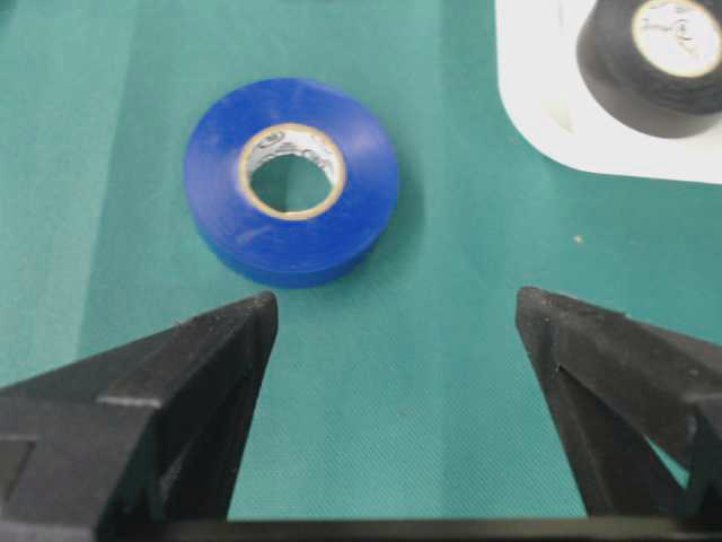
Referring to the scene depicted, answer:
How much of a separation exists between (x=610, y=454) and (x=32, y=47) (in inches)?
10.20

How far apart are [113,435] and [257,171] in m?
0.203

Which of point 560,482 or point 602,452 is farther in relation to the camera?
point 560,482

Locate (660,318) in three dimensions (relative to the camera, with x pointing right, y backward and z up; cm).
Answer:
(11.4, -27.4, -1.4)

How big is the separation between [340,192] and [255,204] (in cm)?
3.0

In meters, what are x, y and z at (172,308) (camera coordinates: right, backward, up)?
(-0.064, -0.255, -0.009)

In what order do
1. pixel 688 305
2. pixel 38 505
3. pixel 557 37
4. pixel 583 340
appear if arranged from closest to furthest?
pixel 38 505
pixel 583 340
pixel 688 305
pixel 557 37

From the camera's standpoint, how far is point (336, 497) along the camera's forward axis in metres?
0.241

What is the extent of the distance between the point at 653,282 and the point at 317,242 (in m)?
0.130

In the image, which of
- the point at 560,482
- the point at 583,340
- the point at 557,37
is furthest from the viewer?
the point at 557,37

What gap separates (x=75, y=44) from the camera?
28.3 cm

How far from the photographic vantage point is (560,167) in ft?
0.950

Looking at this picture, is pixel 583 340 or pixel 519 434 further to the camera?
pixel 519 434

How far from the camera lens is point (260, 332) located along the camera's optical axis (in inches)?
5.49

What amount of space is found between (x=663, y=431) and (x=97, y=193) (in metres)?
0.223

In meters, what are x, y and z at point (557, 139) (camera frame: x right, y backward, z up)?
(0.068, -0.246, 0.048)

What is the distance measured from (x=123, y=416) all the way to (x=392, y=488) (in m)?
0.173

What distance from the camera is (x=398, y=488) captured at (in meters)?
0.245

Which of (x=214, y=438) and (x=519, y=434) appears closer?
(x=214, y=438)

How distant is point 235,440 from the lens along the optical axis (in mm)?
127

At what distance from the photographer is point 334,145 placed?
10.29 inches

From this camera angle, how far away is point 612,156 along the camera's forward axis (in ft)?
0.806

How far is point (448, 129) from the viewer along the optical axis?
289mm
